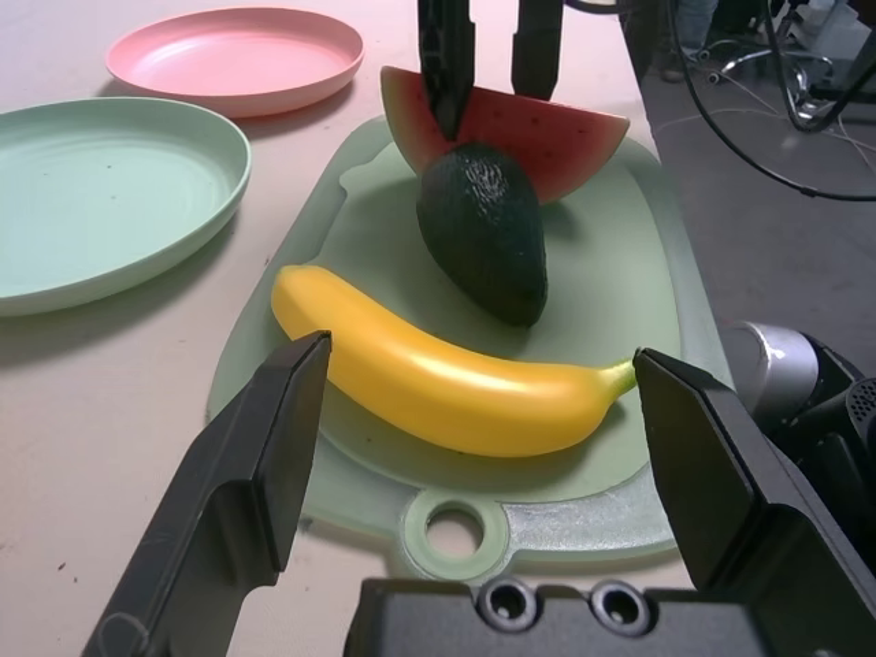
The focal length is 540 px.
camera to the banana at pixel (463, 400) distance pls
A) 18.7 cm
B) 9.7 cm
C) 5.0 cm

A) 18.7 cm

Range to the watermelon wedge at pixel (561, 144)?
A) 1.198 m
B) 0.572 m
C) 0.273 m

C) 0.273 m

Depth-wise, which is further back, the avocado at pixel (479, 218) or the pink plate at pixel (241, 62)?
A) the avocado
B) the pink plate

B) the pink plate

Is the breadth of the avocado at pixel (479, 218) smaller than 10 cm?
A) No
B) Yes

B) Yes

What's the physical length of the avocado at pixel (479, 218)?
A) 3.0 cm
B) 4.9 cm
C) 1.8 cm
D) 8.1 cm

D) 8.1 cm

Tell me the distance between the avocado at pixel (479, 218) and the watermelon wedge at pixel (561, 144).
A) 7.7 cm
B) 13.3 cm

A) 7.7 cm

